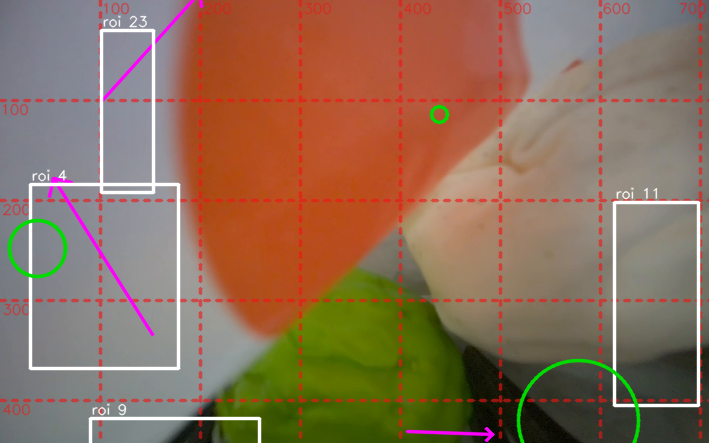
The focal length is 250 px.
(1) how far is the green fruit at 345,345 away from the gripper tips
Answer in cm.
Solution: Approximately 3.9 centimeters
